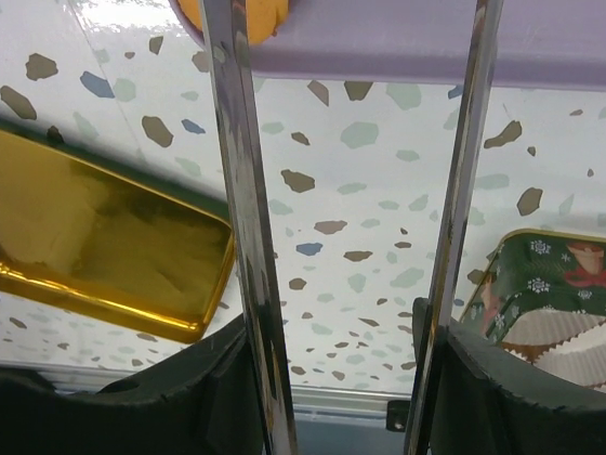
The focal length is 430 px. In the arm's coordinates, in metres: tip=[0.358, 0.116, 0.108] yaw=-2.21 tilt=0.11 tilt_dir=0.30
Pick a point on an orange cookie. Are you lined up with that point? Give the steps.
Orange cookie: pixel (254, 5)
Where the gripper would land: (364, 149)
Error right in the picture: about -0.039 m
Error up in the picture: about 0.072 m
Picture right, in the arm's axes = (cos(yaw), sin(yaw)) = (cos(-2.21), sin(-2.21)) = (-0.597, -0.803)
Picture up, in the arm's axes = (-sin(yaw), cos(yaw)) = (0.803, -0.597)
Move = error right * picture right + error up * picture up = -0.039 * (-0.597, -0.803) + 0.072 * (0.803, -0.597) = (0.081, -0.012) m
New position = tip + move = (0.358, 0.116) + (0.081, -0.012) = (0.439, 0.104) m
Length of the move = sqrt(0.081^2 + (-0.012)^2) = 0.082 m
Lined up (within 0.02 m)? 0.082 >= 0.02, so no
